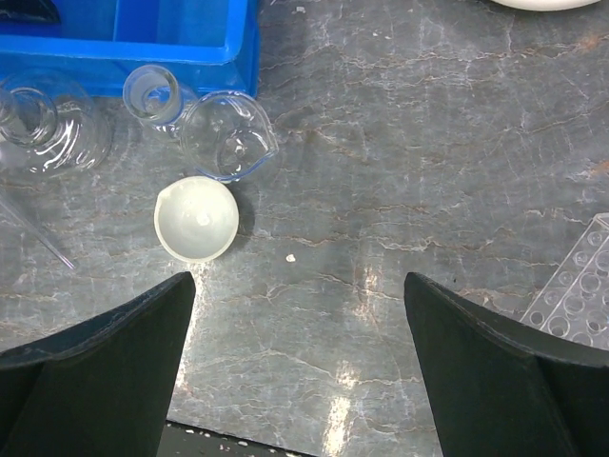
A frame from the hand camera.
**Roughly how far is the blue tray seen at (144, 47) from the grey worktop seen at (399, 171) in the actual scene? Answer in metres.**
0.198 metres

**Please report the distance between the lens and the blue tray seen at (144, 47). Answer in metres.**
0.220 metres

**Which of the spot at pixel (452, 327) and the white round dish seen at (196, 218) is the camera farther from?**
the white round dish seen at (196, 218)

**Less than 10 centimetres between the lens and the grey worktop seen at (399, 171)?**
no

